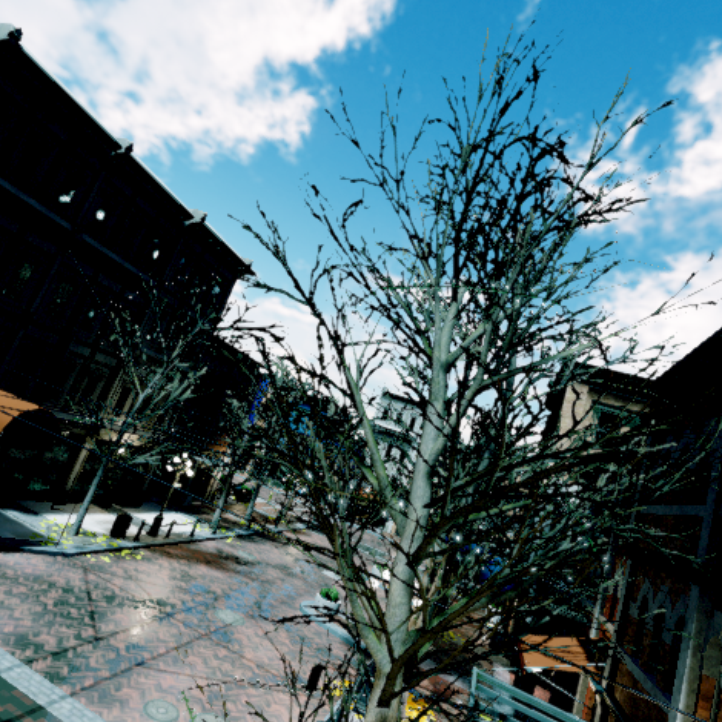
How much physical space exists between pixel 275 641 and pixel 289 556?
38.0ft

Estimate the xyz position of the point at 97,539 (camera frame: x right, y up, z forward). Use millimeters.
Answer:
(-9786, -6589, 18201)

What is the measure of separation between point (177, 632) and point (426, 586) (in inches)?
280

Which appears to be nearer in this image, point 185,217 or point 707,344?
point 707,344

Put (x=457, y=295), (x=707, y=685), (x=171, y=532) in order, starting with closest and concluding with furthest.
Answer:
(x=457, y=295) → (x=707, y=685) → (x=171, y=532)

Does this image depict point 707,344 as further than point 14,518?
No

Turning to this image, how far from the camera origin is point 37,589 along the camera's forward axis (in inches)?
526

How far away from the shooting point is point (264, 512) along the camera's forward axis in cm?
3726

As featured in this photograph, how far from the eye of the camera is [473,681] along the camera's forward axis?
9.39 meters

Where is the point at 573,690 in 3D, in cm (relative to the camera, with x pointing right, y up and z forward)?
(660, -1024, 1593)

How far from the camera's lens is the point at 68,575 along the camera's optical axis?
48.8 ft

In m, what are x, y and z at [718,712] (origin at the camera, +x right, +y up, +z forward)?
(4.35, -4.28, 6.31)

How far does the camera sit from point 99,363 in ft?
69.0

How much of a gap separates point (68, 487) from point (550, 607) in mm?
19302

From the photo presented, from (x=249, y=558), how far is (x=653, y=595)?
61.9ft

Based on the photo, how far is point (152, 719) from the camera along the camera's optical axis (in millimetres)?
9935

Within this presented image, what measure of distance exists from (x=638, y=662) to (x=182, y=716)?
29.6ft

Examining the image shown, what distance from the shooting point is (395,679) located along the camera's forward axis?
4101 mm

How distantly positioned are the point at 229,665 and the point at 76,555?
23.3 ft

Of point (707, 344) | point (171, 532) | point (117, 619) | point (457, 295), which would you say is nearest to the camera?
point (457, 295)

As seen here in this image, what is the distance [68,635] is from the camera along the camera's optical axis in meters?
11.8

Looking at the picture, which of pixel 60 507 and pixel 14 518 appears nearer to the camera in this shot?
pixel 14 518

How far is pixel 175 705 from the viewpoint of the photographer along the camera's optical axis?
420 inches
